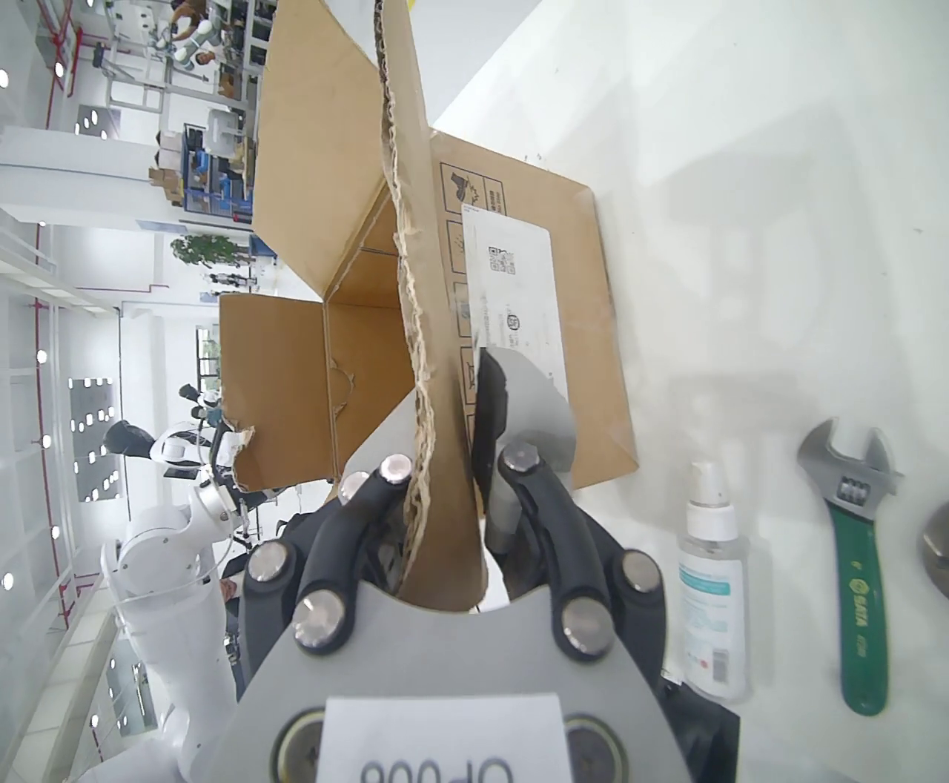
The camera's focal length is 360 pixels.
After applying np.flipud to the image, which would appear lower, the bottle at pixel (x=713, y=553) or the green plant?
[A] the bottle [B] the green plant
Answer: B
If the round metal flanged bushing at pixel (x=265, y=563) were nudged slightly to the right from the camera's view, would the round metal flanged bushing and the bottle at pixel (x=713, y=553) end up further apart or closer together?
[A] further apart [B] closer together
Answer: B
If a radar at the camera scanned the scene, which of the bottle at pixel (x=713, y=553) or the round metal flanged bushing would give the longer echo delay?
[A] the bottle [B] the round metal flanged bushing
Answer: A
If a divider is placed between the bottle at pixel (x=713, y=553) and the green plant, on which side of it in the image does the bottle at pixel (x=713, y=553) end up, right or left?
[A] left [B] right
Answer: B
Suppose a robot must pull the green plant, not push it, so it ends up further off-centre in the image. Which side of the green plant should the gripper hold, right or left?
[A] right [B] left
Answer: B
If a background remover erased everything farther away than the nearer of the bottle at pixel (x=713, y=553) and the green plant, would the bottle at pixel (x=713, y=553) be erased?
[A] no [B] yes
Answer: A
